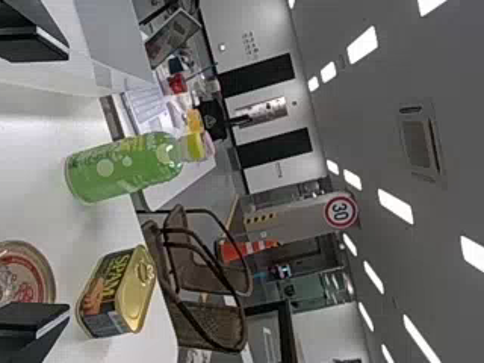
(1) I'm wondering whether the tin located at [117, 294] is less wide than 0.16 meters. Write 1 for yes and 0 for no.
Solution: 1
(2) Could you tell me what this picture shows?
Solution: It's a sideways view of a white table with a green bottle, a SPAM can and a round lidded item on it, with chairs, a 30 sign and a cluttered room behind.
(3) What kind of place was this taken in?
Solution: It looks like a large indoor workspace or lab with bright ceiling lights.
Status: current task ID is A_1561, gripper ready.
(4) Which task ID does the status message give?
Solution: The status message gives the task ID as A_1561.
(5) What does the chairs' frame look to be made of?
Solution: Dark metal, it seems.
